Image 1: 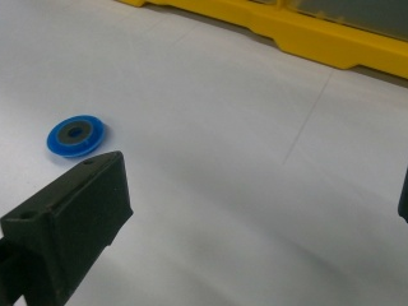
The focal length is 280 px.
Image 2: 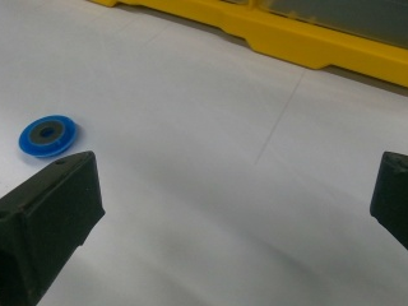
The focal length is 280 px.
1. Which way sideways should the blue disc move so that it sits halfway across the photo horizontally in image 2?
right
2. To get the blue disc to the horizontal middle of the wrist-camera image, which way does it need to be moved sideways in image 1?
right
